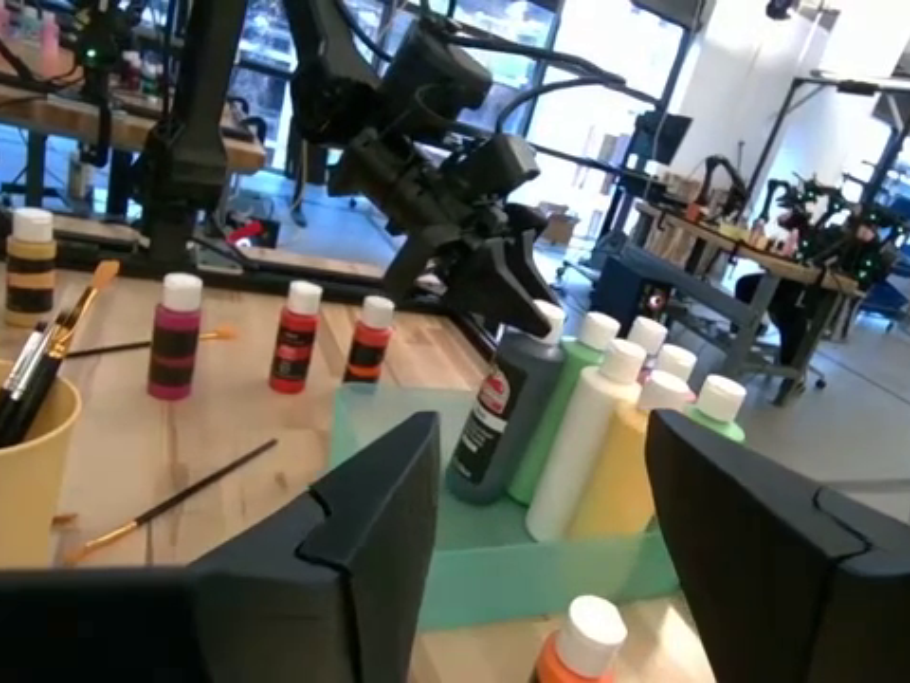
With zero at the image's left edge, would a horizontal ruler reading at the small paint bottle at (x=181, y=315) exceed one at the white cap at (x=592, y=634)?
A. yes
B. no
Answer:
B
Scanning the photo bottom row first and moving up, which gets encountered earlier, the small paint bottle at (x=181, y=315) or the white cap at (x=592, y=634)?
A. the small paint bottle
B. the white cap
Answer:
B
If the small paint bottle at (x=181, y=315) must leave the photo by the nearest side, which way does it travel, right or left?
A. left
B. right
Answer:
A
